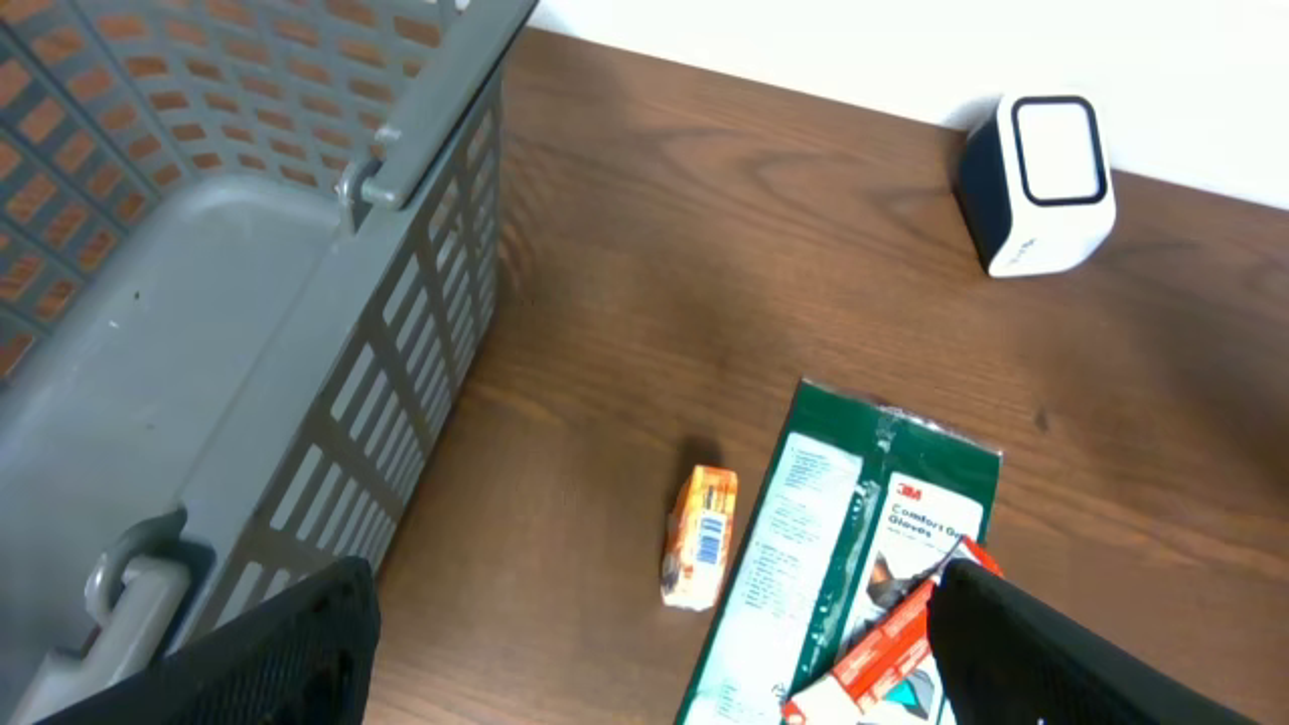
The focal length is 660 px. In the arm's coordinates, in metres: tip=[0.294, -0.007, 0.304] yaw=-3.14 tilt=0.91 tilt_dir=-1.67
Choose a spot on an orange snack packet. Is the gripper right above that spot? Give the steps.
Orange snack packet: pixel (699, 526)
Spot straight below the gripper: (568, 651)
Offset right in the image ≈ 0.067 m
Offset up in the image ≈ 0.063 m
Image right, in the arm's axes = (cos(yaw), sin(yaw)) = (cos(-3.14), sin(-3.14)) = (-1.000, -0.002)
Image up, in the arm's axes = (-sin(yaw), cos(yaw)) = (0.002, -1.000)
Move = offset right × image right + offset up × image up = 0.067 × (-1.000, -0.002) + 0.063 × (0.002, -1.000) = (-0.067, -0.063) m
New position = tip + move = (0.294, -0.007) + (-0.067, -0.063) = (0.227, -0.070) m
Distance to move = √((-0.067)² + (-0.063)²) = 0.092 m
Lined up (within 0.02 m)? 0.092 ≥ 0.02, so no
